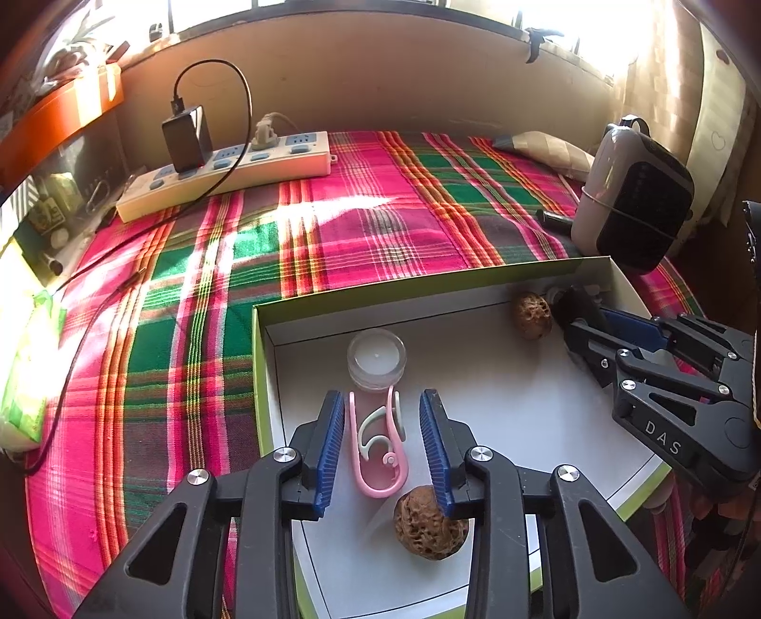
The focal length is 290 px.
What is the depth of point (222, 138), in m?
0.344
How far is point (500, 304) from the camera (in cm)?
17.4
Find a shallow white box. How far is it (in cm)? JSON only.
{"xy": [527, 403], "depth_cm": 14.1}
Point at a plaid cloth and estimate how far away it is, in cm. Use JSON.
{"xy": [160, 398], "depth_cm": 12.8}
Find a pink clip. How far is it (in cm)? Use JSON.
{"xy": [381, 475], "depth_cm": 10.6}
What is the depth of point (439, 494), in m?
0.076
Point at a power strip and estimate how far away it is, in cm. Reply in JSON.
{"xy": [302, 155], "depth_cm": 24.2}
